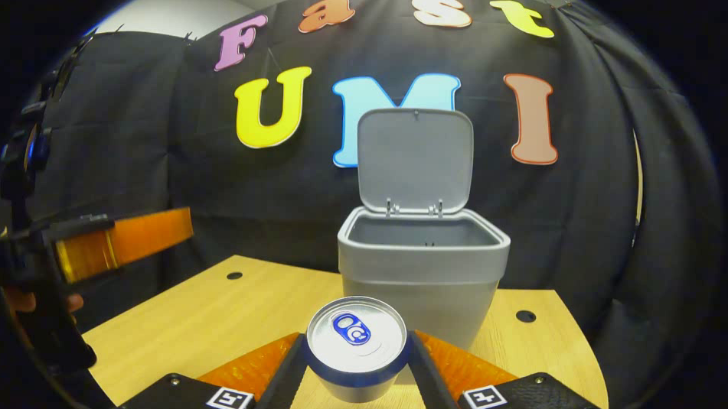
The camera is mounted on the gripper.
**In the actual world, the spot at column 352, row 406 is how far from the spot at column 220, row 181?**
87.4 cm

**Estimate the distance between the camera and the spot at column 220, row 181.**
79.4 cm

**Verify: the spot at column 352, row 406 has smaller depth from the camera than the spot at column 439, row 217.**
Yes

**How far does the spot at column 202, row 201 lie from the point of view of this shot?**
83.0 cm

